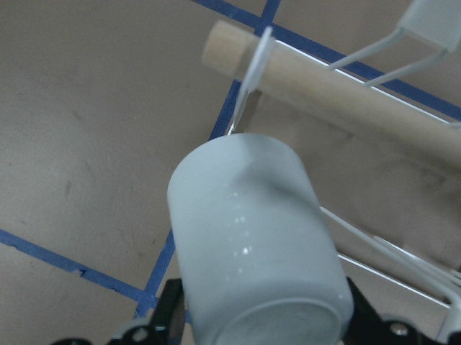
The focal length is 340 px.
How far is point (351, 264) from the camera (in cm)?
27.3
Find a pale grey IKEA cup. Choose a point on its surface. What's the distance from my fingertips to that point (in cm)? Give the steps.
Where the fingertips would meet: pixel (256, 292), depth ≈ 16.0 cm
Pale grey IKEA cup: pixel (264, 282), depth ≈ 11.2 cm
Forward = object depth - fingertip depth = 11.2 - 16.0 = -4.8 cm
Right of the fingertips ≈ -0.1 cm
Down from the fingertips ≈ -2.1 cm
Distance = √(forward² + right² + down²) = √((-4.8)² + (-0.1)² + (-2.1)²) = 5.2 cm
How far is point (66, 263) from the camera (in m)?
0.27
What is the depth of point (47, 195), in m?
0.27
